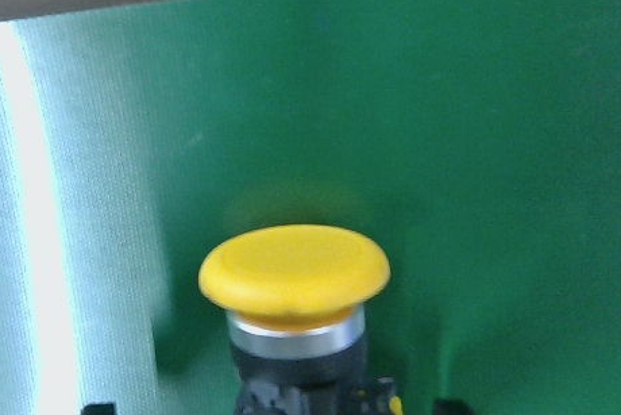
Along its longest axis, the yellow-capped button at (290, 279) measures 0.042 m.
The camera sees the yellow-capped button at (290, 279) at a depth of 0.131 m.
